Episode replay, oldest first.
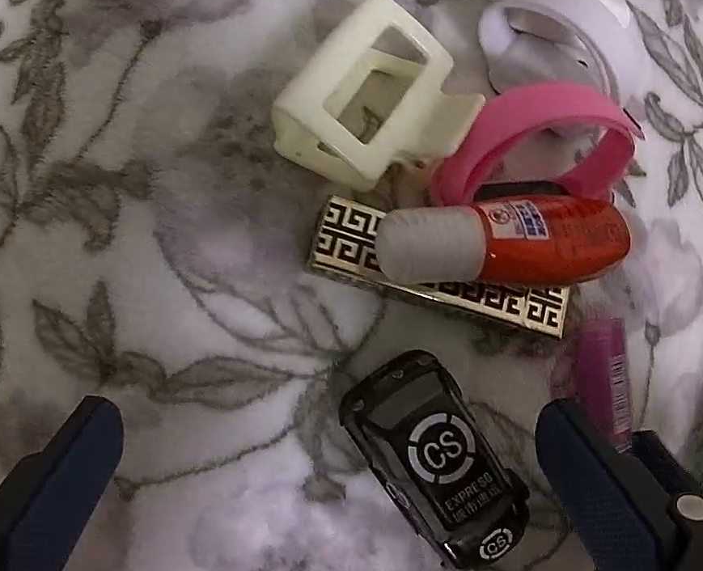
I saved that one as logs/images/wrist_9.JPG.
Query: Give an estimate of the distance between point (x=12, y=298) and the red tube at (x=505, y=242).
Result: 144 millimetres
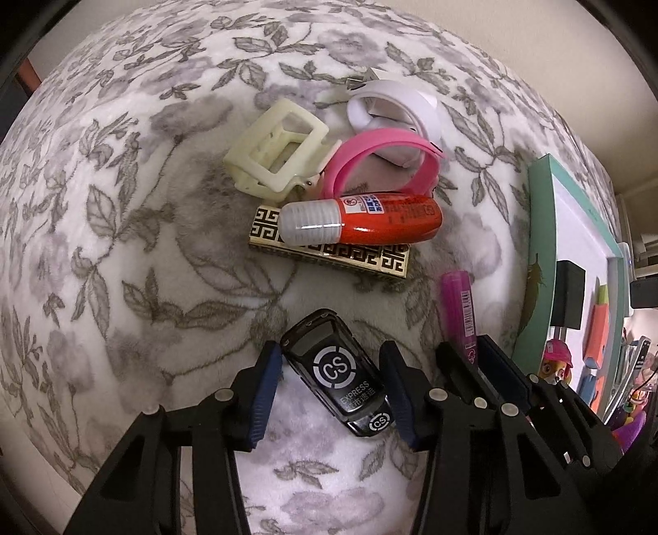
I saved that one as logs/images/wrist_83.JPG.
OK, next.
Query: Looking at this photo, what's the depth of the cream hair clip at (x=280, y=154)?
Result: 135 millimetres
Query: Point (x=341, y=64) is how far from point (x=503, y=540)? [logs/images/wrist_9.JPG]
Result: 139 millimetres
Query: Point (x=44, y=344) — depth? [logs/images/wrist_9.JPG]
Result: 129 millimetres
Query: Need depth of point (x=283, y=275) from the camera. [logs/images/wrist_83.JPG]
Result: 128 millimetres
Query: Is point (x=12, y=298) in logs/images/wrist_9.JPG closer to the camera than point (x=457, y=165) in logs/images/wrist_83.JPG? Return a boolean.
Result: True
